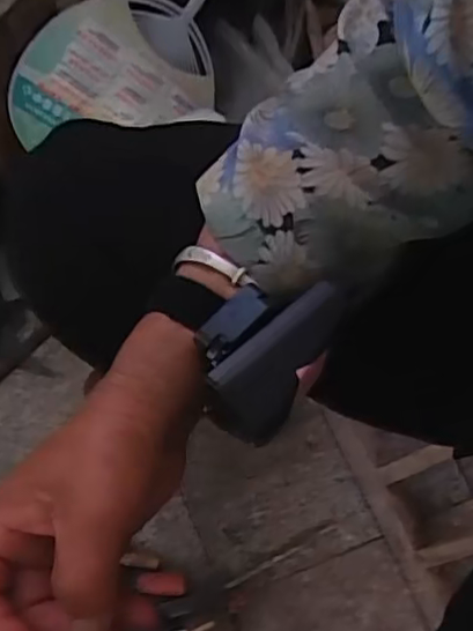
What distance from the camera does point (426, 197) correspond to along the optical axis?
12.61 inches

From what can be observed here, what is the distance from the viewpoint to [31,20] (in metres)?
0.618

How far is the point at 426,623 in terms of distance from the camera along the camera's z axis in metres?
0.673

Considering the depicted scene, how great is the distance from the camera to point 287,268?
304mm

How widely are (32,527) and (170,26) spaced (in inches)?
21.73

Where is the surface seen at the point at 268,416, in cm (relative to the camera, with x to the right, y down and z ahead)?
(1.3, 4.3, 27.2)

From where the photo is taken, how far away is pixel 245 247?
30.6 centimetres

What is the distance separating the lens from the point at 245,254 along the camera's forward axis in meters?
0.305

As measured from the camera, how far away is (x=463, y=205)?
33.0 cm

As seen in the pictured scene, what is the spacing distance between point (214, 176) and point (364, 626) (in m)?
0.534

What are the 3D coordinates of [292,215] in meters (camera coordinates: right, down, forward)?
(0.023, -0.040, 0.310)

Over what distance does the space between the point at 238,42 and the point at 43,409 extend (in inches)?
16.64

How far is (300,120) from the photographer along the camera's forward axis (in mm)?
311

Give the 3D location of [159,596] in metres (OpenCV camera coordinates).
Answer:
(-0.080, 0.293, 0.654)

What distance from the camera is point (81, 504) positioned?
0.795 feet
